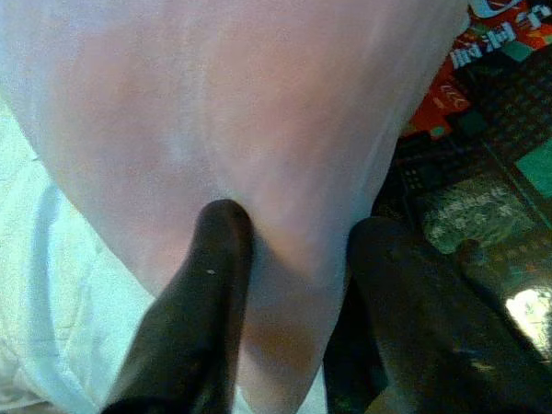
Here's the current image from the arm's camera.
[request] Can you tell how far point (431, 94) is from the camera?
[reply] ~11.3 cm
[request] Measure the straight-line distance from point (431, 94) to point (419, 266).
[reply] ~6.3 cm
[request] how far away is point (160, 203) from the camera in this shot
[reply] ~11.7 cm
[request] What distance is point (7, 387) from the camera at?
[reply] ~23.9 cm
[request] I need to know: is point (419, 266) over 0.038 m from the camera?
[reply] yes
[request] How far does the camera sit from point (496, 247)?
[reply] ~10.5 cm
